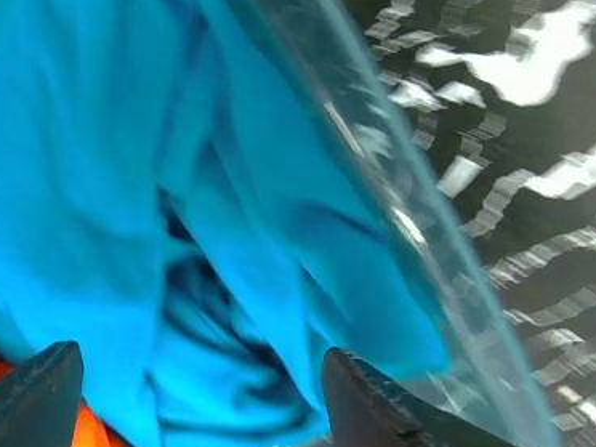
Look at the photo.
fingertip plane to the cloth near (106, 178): 1.4 inches
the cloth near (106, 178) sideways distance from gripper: Left: 0.9 inches
